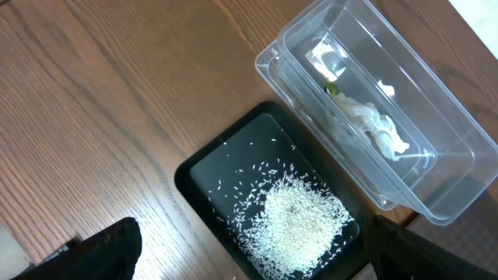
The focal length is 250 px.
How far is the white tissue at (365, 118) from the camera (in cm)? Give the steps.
True size: about 13.4 cm
Edge pixels: (337, 94), (403, 151)
Size in the image = sqrt((403 - 337)^2 + (151 - 94)^2) = 87 px
Distance = focal length * true size / size in the image = 250 * 13.4 / 87 = 38.5 cm
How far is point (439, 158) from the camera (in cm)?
41.0
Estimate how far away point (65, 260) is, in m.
0.06
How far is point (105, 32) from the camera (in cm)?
39.5
